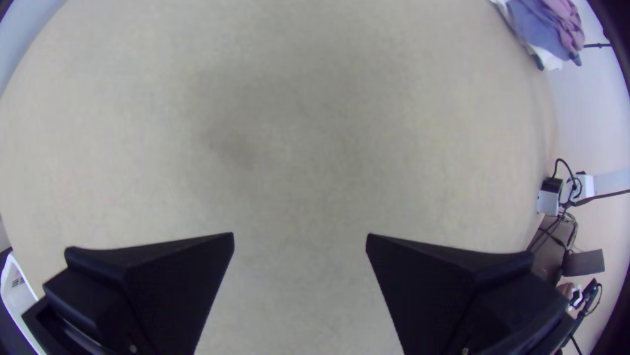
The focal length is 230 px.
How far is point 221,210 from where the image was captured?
16.9 cm

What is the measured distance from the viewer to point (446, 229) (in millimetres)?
215

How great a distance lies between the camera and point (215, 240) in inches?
3.46

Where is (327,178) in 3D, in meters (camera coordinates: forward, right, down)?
(0.181, 0.023, -0.003)

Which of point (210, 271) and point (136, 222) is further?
point (136, 222)

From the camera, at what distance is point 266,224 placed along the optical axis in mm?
177

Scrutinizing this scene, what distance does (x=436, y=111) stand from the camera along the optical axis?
0.193 m

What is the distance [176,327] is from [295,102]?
0.534ft

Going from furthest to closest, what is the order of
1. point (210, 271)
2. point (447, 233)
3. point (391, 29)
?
point (447, 233) > point (391, 29) > point (210, 271)

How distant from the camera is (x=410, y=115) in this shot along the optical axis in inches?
7.41

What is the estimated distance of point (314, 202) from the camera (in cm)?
18.2

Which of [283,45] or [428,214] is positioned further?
[428,214]

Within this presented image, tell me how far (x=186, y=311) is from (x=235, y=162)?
12.1 centimetres

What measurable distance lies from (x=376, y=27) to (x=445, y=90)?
0.099 metres

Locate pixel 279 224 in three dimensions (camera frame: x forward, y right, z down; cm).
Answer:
(17.9, -1.5, 3.4)

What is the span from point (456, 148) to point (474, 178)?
0.054m

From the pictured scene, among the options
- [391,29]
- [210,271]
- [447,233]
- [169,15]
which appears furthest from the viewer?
[447,233]

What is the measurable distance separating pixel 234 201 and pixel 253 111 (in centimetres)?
7.1

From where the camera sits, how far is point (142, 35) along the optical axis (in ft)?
0.443

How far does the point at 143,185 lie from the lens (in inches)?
6.08

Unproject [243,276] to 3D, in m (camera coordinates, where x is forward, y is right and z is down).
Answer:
(0.179, -0.048, 0.081)

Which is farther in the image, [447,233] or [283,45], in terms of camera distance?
[447,233]

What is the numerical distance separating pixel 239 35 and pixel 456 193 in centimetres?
26.9
